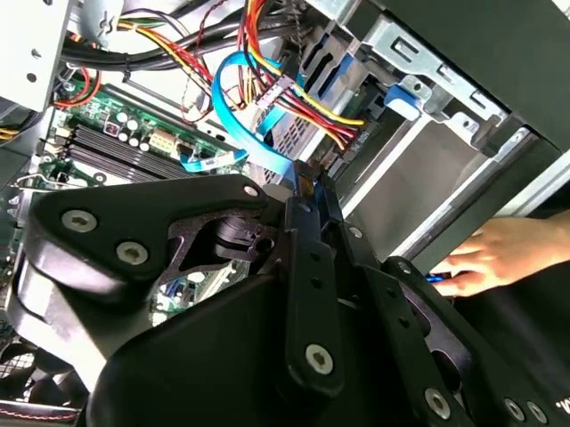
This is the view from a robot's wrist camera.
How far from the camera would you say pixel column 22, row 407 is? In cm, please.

Approximately 28.2 cm.

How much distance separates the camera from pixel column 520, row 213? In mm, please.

Close to 443 mm.

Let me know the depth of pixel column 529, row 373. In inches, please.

It's about 21.2 in away.

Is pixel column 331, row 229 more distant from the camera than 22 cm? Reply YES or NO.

NO

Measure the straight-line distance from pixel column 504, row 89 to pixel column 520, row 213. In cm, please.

It's about 36.3 cm.

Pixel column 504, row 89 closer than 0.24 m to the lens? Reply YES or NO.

YES

